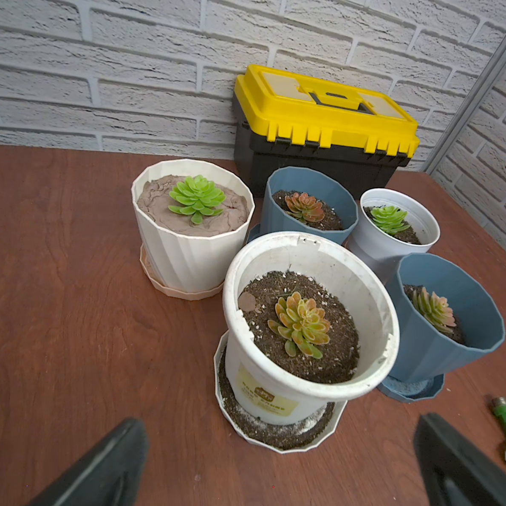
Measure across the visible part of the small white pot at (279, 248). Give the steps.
Physical span ≈ 16.0 cm
Opposite edges: (267, 234), (334, 401)
Span in the image = √((334 - 267)² + (401 - 234)²) = 180 px
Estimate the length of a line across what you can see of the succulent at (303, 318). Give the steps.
Physical span ≈ 5.7 cm
Opposite edges: (288, 354), (312, 298)
Span in the image = √((312 - 288)² + (354 - 298)²) = 61 px
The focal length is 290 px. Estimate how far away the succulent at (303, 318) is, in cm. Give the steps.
Depth = focal length × physical span / span in the image = 290 × 5.7 / 61 = 27.1 cm
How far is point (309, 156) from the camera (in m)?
0.541
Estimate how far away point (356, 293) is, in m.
0.316
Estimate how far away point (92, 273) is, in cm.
37.3
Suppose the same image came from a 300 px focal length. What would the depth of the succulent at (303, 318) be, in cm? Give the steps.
Depth = focal length × physical span / span in the image = 300 × 5.7 / 61 = 28.0 cm
